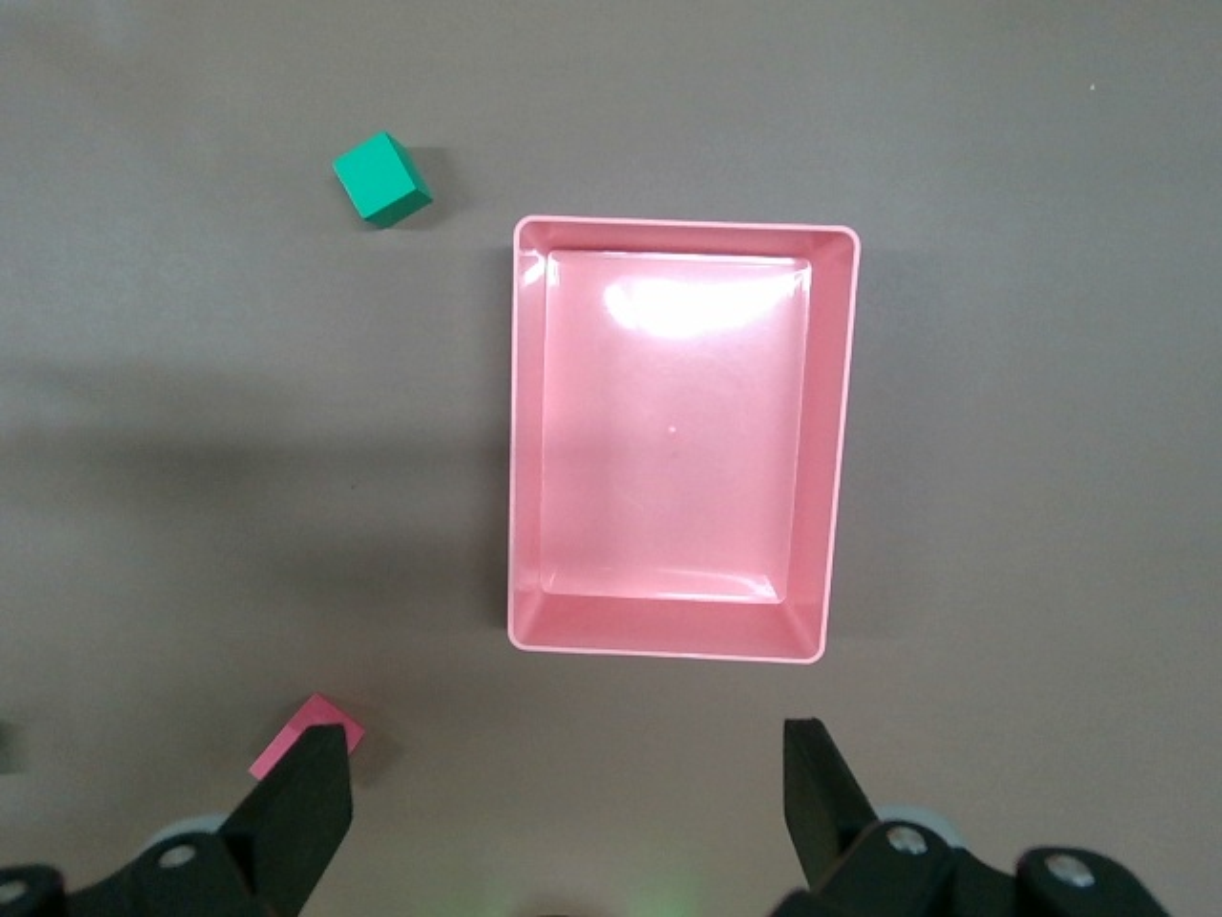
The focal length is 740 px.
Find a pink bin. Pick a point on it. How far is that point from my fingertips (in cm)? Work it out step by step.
Where the fingertips would meet: pixel (567, 730), depth ≈ 16.4 cm
Pink bin: pixel (833, 440), depth ≈ 53.9 cm
Forward = object depth − fingertip depth = 53.9 − 16.4 = 37.5 cm
Right of the fingertips ≈ 17.0 cm
Down from the fingertips ≈ -7.5 cm
Total distance = √(forward² + right² + down²) = √(37.5² + 17.0² + (-7.5)²) = 41.9 cm
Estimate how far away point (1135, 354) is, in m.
0.603
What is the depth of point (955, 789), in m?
0.677
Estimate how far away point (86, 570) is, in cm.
67.5
